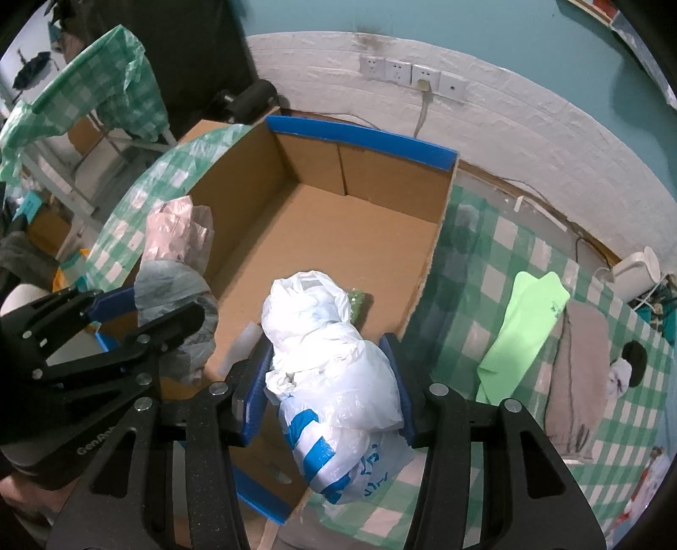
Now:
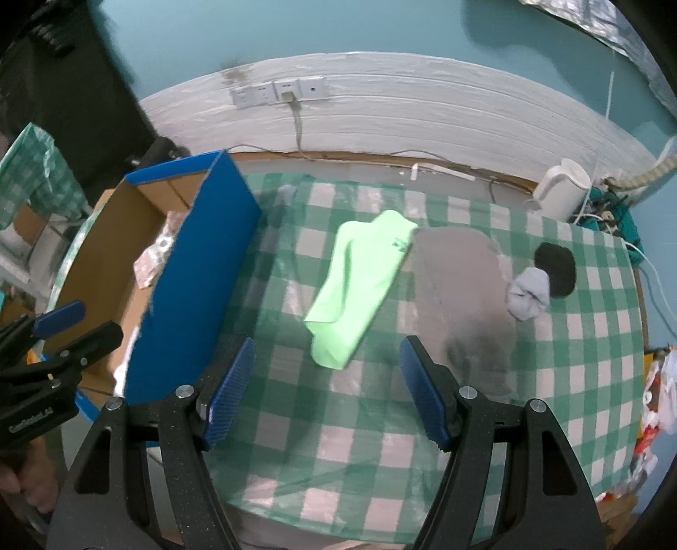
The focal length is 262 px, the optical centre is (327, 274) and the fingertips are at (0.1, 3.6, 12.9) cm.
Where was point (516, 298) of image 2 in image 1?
[609, 382]
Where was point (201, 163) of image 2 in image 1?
[411, 148]
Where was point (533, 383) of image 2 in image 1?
[591, 450]
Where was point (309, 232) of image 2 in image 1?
[492, 271]
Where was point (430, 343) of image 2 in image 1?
[558, 408]
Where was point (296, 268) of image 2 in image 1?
[479, 308]
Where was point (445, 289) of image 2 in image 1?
[577, 364]
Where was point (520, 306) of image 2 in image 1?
[609, 389]
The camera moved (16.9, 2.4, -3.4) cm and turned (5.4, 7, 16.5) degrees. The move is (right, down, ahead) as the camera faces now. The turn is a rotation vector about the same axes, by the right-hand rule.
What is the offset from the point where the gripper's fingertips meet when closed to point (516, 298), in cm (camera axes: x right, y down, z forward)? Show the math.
Same point in image 1: (609, 382)
Lens distortion: too large to triangulate
Depth by eye ≈ 23.2 cm
Right of the camera ≈ 20.7 cm
Down from the camera ≈ 2.7 cm
From the fingertips = (right, down, depth) − fingertips = (20.7, 2.7, 23.2) − (0.1, 3.6, 12.9) = (20.6, -0.9, 10.3) cm
Between the fingers? no
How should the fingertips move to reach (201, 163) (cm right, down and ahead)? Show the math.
Same point in image 1: (411, 148)
Lens distortion: too large to triangulate
Depth by eye ≈ 26.6 cm
Right of the camera ≈ -15.1 cm
Down from the camera ≈ -13.2 cm
From the fingertips = (right, down, depth) − fingertips = (-15.1, -13.2, 26.6) − (0.1, 3.6, 12.9) = (-15.2, -16.8, 13.7) cm
Between the fingers? no
